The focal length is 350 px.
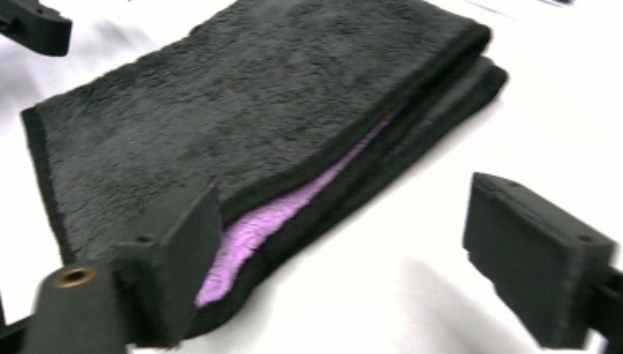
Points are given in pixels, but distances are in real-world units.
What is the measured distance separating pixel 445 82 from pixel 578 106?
0.06 metres

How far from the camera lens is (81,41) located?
0.27 meters

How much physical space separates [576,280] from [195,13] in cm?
27.0

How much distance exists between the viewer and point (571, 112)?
15.2cm

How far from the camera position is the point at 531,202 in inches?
3.08

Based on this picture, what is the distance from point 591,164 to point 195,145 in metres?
0.16

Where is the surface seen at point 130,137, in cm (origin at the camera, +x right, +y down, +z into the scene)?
(-8.9, -2.0, 17.2)

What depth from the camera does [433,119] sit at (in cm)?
15.2

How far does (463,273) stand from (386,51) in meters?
0.10

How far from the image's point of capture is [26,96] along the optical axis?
238 mm

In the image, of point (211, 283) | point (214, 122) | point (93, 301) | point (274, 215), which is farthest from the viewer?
point (214, 122)

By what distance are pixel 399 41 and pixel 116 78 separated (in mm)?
157

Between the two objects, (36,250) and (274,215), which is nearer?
(274,215)

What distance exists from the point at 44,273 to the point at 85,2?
9.93 inches

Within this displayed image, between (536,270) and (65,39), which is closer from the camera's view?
(536,270)

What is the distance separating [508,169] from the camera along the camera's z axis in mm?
144

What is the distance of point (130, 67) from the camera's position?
0.661 feet

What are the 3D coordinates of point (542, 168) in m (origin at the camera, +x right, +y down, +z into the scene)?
(0.093, -0.004, 0.141)

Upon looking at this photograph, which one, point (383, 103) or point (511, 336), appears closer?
point (511, 336)

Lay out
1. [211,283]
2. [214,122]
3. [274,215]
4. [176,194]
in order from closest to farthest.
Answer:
[176,194], [211,283], [274,215], [214,122]

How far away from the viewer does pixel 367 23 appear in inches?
7.08

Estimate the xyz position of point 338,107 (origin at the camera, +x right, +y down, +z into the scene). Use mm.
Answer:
(11, -30, 152)

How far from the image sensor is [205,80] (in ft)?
0.60
